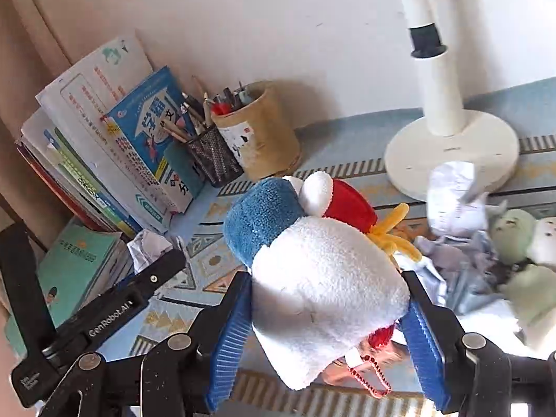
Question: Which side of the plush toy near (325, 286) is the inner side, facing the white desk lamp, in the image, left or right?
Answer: Right.

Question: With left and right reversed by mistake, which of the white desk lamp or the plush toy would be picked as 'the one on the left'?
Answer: The white desk lamp.

